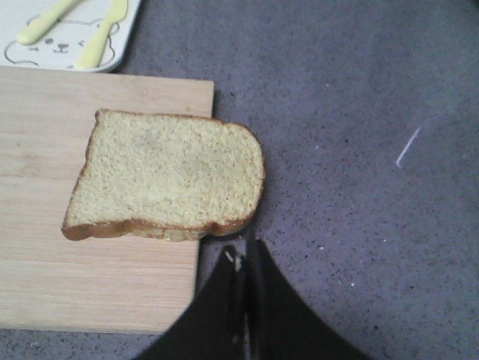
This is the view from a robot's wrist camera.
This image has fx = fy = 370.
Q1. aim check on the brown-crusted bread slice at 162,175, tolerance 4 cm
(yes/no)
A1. No.

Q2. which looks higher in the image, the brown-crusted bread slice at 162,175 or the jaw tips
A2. The brown-crusted bread slice at 162,175.

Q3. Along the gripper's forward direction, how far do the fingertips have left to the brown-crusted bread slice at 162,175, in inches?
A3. 7 in.

